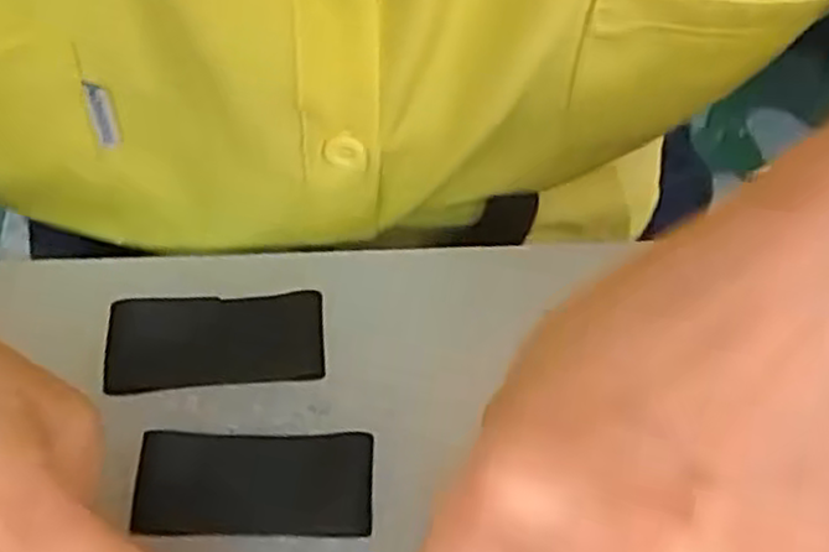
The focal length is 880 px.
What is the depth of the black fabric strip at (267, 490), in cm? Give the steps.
Endpoints: (134, 484), (372, 485)
Physical size ≈ 6.1 cm
Size in the image = √((372 - 134)² + (485 - 484)²) = 238 px
Distance = focal length · physical size / size in the image = 880 · 6.1 / 238 = 22.6 cm
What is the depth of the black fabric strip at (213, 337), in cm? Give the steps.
Endpoints: (105, 348), (323, 338)
Physical size ≈ 6.2 cm
Size in the image = √((323 - 105)² + (348 - 338)²) = 218 px
Distance = focal length · physical size / size in the image = 880 · 6.2 / 218 = 25.0 cm
